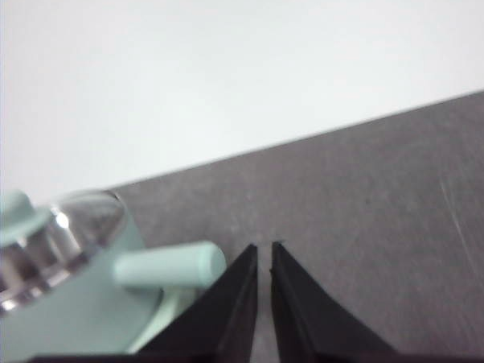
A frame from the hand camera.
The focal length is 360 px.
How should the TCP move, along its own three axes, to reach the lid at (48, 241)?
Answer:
178 millimetres to the left, 94 millimetres down and 156 millimetres forward.
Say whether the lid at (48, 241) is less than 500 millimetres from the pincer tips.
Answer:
Yes.
